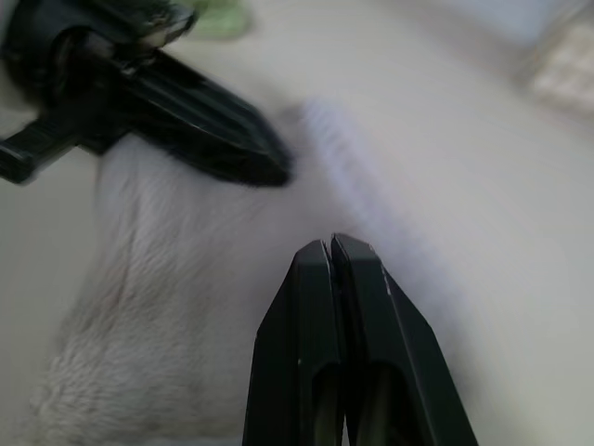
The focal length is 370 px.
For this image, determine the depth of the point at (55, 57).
Around 5in.
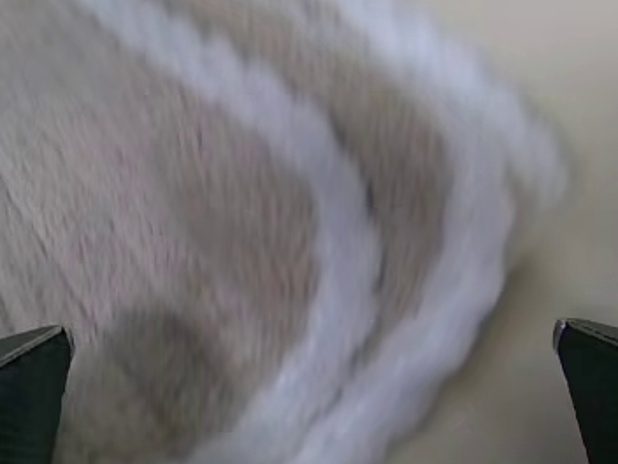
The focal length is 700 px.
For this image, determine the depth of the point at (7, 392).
Around 3in.
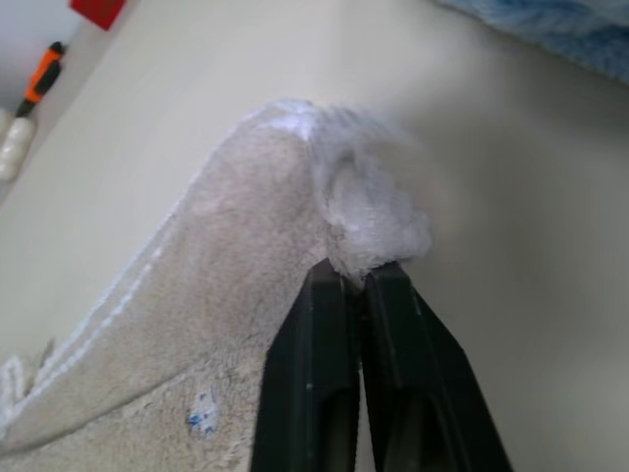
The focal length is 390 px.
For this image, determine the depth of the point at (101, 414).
Around 6in.
